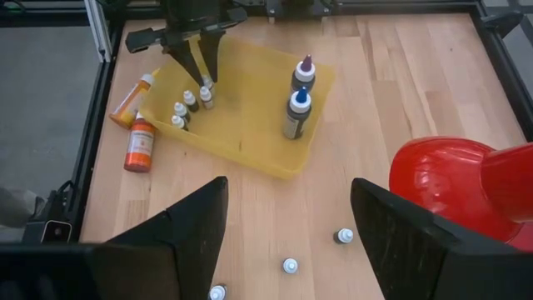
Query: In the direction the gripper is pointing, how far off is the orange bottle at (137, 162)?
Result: In the gripper's forward direction, the gap from the tips to the orange bottle at (137, 162) measures 26.3 cm.
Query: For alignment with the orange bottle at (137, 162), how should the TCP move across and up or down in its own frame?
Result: To line the gripper up with the orange bottle at (137, 162) in its own frame, it should move 19.7 cm to the left and 10.1 cm down.
